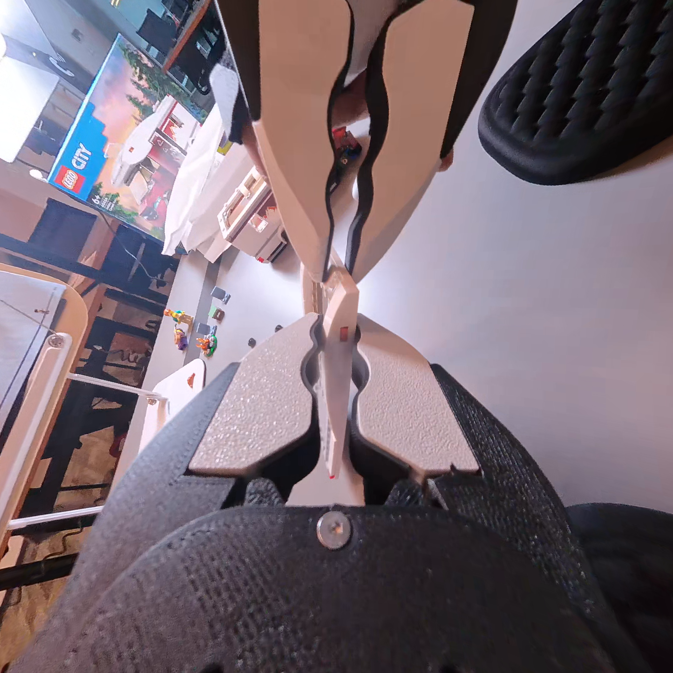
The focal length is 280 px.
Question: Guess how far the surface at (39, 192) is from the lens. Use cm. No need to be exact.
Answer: The surface at (39, 192) sits 290 cm from the camera.

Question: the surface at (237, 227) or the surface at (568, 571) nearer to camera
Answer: Of the surface at (237, 227) and the surface at (568, 571), nearest the camera position is the surface at (568, 571).

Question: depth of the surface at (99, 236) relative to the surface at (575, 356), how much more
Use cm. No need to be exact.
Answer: From the viewpoint, the surface at (99, 236) is farther than the surface at (575, 356) by approximately 150 cm.

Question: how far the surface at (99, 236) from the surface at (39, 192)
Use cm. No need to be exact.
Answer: The actual distance between the surface at (99, 236) and the surface at (39, 192) is close to 227 cm.

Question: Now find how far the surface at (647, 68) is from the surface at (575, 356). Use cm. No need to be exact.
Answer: The straight-line distance between the surface at (575, 356) and the surface at (647, 68) is 17 cm.

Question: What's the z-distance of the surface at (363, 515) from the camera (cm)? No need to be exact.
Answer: The surface at (363, 515) has a depth from the camera of 5 cm.

